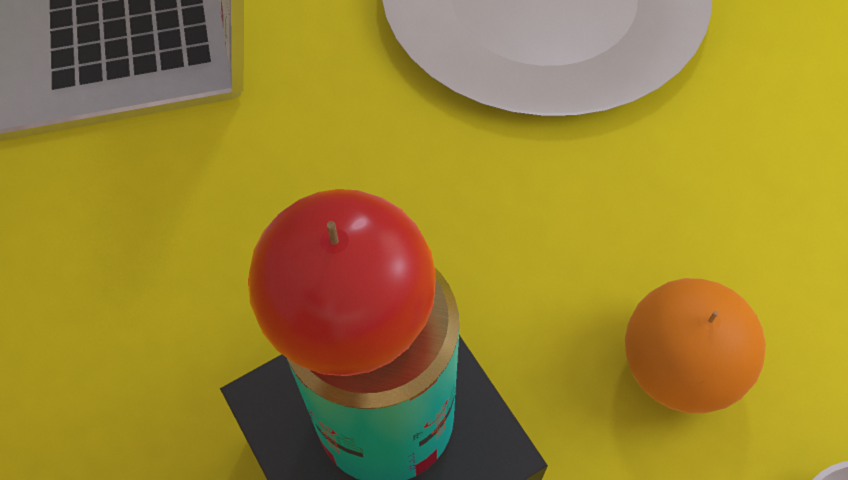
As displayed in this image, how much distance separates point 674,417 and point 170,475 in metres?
0.291

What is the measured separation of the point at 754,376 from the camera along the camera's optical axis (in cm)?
47.6

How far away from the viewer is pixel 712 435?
0.511 m

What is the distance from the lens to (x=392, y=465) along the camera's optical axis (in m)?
0.385

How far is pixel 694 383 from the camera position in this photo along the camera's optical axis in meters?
0.468

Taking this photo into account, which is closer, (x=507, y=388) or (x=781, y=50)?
(x=507, y=388)

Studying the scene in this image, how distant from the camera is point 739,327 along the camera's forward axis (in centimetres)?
47.0

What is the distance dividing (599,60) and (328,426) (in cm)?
38.5

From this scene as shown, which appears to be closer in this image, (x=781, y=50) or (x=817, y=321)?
(x=817, y=321)

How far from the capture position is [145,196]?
592 millimetres

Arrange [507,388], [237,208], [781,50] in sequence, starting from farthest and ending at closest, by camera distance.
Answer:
1. [781,50]
2. [237,208]
3. [507,388]

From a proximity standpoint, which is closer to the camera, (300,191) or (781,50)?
(300,191)

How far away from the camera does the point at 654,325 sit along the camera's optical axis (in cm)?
48.0

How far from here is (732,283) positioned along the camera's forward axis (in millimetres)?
557

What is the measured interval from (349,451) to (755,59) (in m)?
0.441

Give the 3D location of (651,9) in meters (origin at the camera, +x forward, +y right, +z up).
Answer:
(0.656, 0.168, 0.170)

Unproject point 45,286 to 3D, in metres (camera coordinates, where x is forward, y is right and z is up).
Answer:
(0.561, -0.239, -0.029)

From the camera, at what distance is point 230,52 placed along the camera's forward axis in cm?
59.6

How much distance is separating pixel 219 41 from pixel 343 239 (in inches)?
16.16

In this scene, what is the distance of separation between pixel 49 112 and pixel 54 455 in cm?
23.9

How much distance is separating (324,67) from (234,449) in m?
0.281

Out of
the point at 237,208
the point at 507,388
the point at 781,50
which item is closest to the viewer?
the point at 507,388

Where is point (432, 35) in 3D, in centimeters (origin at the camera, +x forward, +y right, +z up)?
(64.1, 0.6, 14.7)
